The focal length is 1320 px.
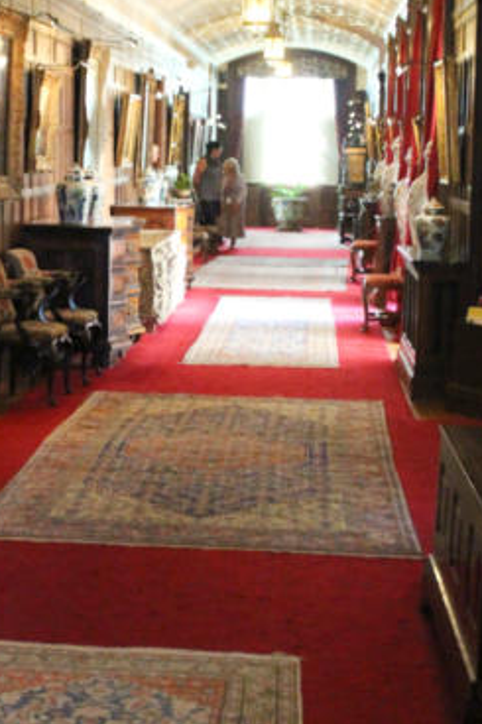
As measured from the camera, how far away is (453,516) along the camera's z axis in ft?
16.0

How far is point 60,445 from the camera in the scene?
8.22 metres

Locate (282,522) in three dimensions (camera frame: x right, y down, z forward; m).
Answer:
(0.20, 0.80, 6.63)

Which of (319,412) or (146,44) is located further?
(146,44)

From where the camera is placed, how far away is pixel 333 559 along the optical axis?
19.9ft

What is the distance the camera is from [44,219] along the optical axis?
12029mm

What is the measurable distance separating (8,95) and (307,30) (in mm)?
17109

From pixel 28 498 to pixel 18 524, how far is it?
1.58ft

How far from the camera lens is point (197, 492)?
7130mm

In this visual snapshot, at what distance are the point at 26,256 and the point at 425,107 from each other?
4.73 meters

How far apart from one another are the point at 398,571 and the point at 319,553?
16.1 inches

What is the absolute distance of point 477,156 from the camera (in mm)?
9672

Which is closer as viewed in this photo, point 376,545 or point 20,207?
point 376,545

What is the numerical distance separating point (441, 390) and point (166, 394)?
208 centimetres

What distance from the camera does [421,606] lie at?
540cm

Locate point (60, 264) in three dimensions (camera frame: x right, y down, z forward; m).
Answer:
(-1.54, -0.83, 11.12)

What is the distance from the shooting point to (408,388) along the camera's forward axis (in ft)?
33.6

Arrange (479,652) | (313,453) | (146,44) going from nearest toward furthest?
(479,652) → (313,453) → (146,44)

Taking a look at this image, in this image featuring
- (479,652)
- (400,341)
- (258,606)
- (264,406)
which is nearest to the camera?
(479,652)

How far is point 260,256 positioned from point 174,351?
1134cm

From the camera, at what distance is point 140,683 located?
15.0 feet

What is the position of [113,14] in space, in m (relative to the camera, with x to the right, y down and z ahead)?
(-1.54, -4.18, 15.78)

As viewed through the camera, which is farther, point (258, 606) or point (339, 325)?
point (339, 325)
